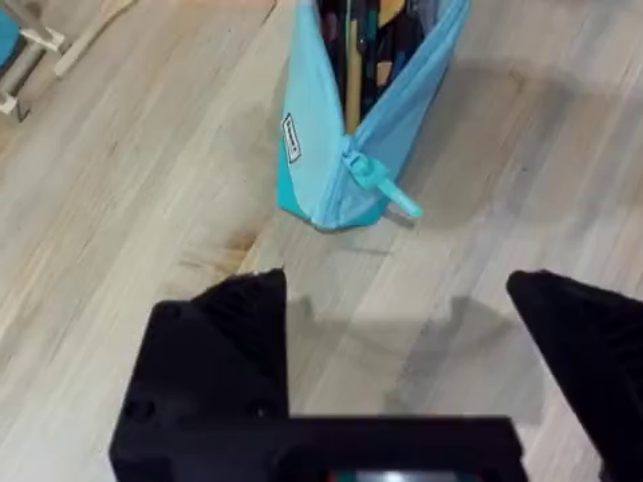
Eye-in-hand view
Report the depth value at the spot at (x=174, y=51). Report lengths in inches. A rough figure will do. 16 inches
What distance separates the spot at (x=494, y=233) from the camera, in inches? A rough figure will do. 14 inches
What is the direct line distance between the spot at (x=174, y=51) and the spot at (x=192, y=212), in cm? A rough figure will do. 15 centimeters
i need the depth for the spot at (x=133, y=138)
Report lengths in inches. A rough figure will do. 16 inches
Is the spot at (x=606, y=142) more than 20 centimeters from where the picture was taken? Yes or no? Yes
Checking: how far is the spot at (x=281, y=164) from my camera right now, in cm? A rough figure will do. 36 centimeters
